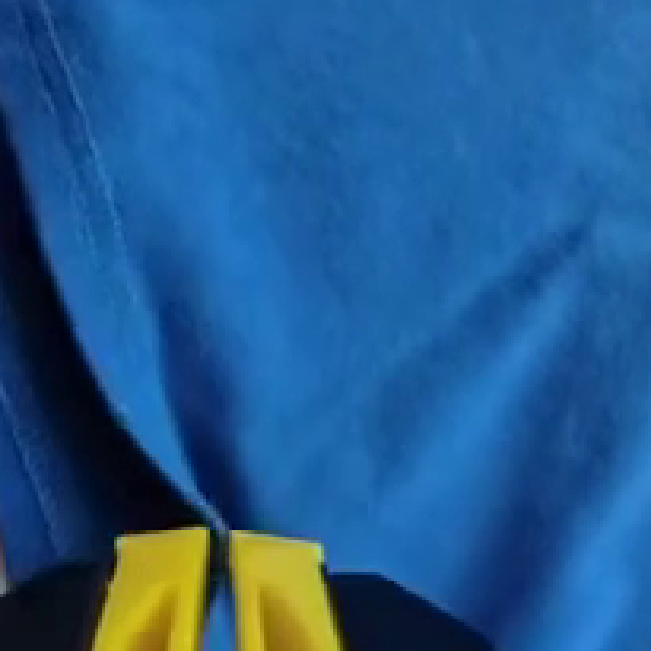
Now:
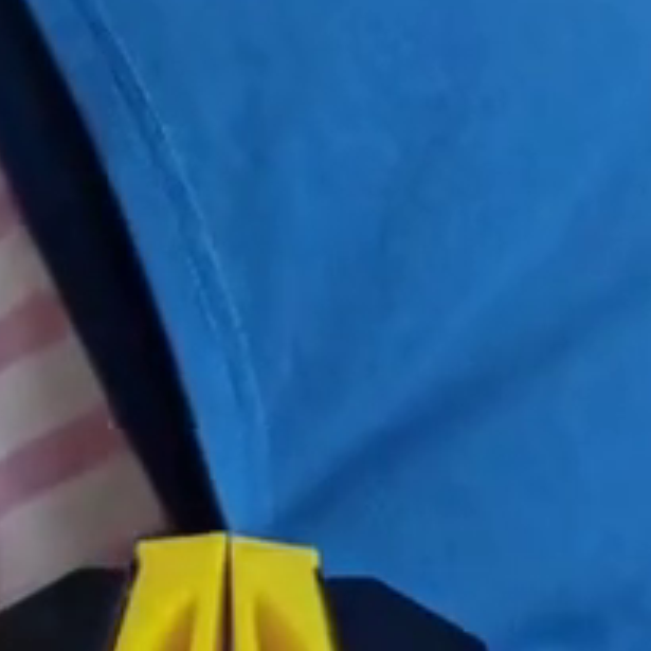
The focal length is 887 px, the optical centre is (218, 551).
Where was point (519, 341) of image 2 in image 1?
[428, 426]
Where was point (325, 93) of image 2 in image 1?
[251, 112]
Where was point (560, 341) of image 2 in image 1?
[471, 431]
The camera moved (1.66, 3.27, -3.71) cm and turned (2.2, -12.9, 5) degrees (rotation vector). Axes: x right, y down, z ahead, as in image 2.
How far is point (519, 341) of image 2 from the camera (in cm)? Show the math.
Match in image 1: (428, 426)
Lens distortion: too large to triangulate
Estimated depth ≈ 27.0 cm
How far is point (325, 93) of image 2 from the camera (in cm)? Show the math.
Match in image 1: (251, 112)
Lens distortion: too large to triangulate
Estimated depth ≈ 27.1 cm
